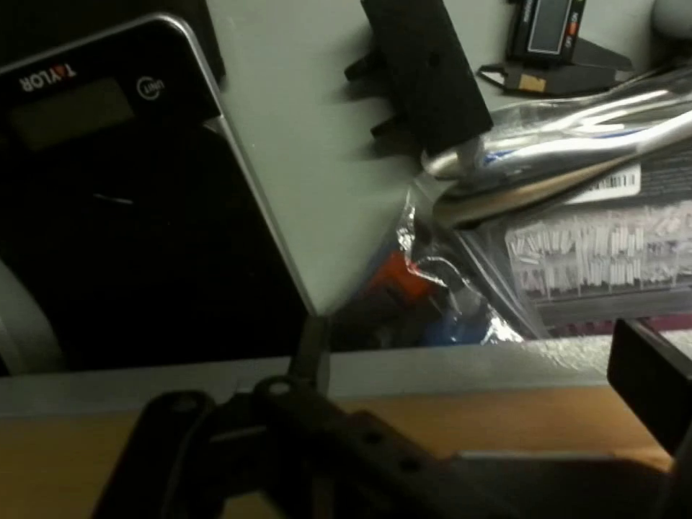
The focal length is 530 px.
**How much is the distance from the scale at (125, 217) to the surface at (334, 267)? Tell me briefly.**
Around 4.7 inches.

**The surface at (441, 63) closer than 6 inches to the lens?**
No

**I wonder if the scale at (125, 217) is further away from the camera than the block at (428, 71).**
Yes

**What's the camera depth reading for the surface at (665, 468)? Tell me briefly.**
About 6.6 inches.

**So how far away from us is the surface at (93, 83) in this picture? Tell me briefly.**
10.4 inches or so.

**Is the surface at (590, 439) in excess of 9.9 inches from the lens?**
No

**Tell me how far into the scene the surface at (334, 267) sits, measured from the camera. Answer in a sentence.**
The surface at (334, 267) sits about 12.8 inches away.

